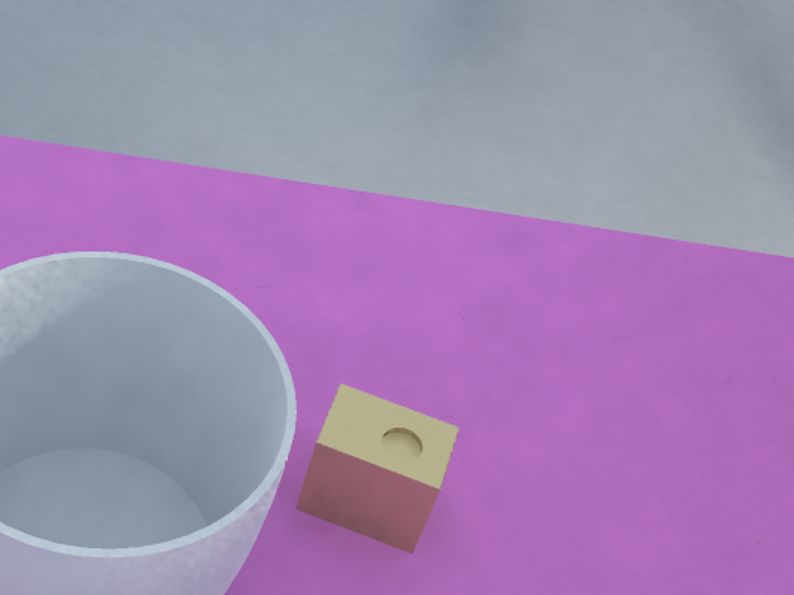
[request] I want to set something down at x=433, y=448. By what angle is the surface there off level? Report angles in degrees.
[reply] 0 deg
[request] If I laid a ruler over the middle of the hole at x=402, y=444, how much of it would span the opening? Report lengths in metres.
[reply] 0.027 metres
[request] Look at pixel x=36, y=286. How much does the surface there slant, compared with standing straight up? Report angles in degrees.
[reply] 1 deg
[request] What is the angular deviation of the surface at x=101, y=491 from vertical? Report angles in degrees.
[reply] 90 deg
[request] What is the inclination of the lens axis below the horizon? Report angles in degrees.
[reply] 45 deg
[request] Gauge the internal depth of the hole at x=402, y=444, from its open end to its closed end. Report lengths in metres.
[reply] 0.005 metres
